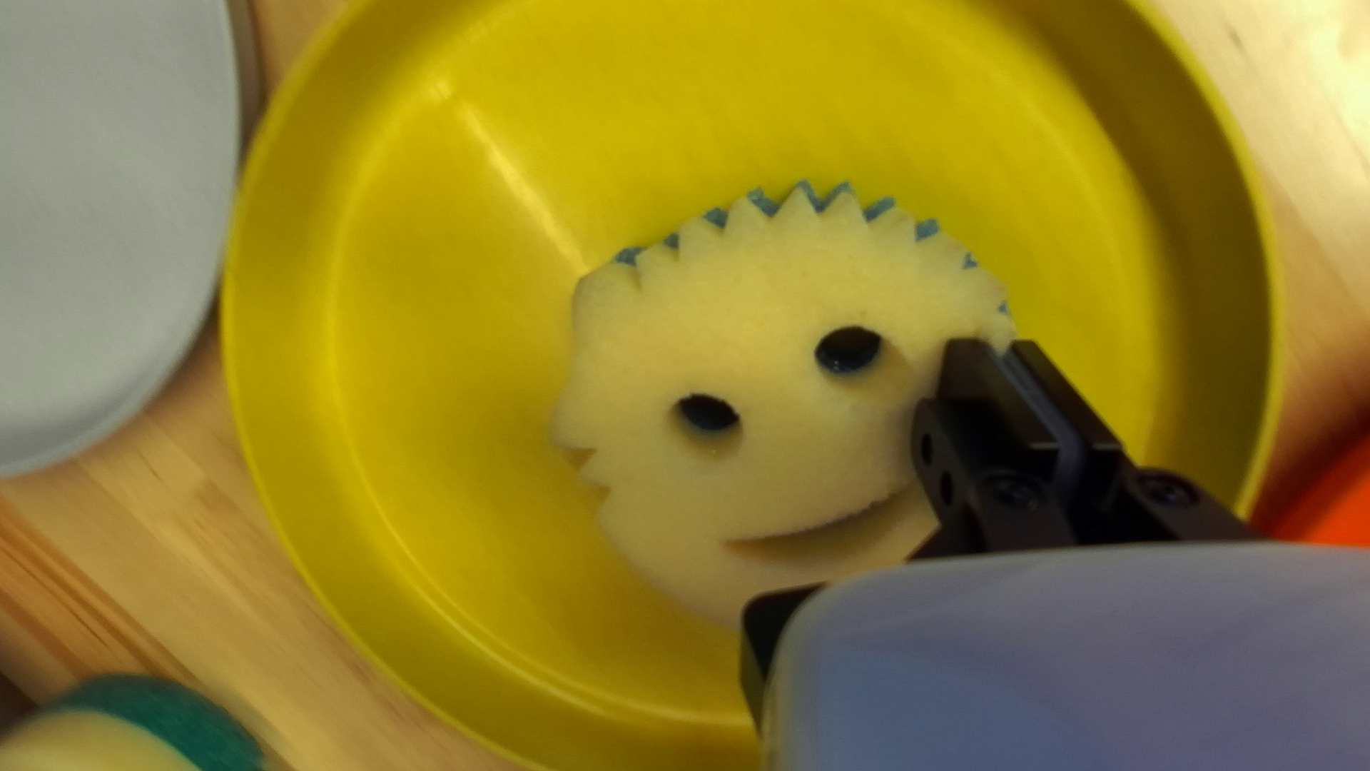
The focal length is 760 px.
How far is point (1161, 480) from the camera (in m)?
0.115
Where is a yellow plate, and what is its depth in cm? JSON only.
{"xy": [496, 140], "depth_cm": 19.2}
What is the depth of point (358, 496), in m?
0.230
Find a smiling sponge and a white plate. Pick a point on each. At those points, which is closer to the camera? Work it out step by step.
Smiling sponge: pixel (768, 328), depth ≈ 15.4 cm
White plate: pixel (121, 113), depth ≈ 20.6 cm
Comparison: 15.4 < 20.6
Answer: smiling sponge
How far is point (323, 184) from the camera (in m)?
0.193
